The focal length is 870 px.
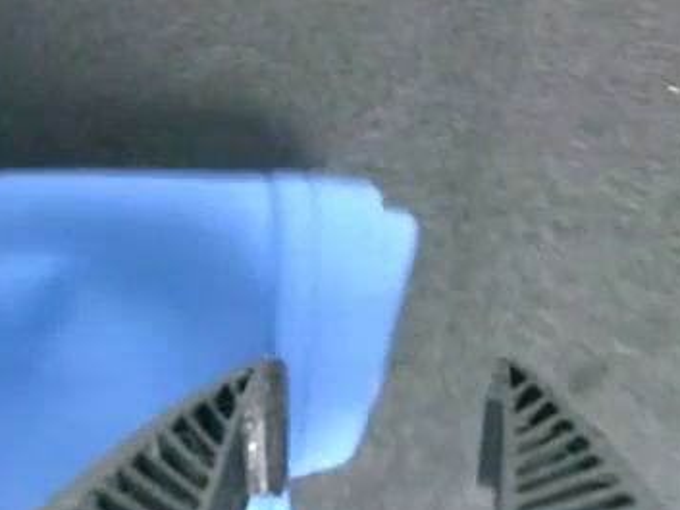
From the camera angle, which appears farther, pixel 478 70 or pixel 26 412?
pixel 478 70

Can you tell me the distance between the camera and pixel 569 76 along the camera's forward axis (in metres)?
0.178

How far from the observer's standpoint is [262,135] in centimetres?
16.8

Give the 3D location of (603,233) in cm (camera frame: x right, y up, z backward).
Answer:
(5.3, 0.4, -17.7)

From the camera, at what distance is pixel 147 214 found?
0.146 m

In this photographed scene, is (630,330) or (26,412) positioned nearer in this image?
(26,412)

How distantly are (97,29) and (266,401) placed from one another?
8.3 cm

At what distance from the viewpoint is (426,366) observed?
6.69 inches

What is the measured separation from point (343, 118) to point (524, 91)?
37 mm

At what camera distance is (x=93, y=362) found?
5.68 inches

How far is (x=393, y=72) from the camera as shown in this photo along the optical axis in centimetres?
17.3

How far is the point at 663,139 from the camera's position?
0.180 meters

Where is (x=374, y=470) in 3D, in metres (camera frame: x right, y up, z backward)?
(0.007, -0.041, -0.167)

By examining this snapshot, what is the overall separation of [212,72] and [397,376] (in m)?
0.069

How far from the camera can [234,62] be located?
0.168 m

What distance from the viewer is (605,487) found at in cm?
10.1

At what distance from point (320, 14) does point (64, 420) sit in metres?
0.090

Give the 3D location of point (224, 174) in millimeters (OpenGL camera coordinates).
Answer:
(-22, 16, -167)

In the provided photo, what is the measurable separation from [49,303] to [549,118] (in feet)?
0.337

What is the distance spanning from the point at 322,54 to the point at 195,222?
47 millimetres
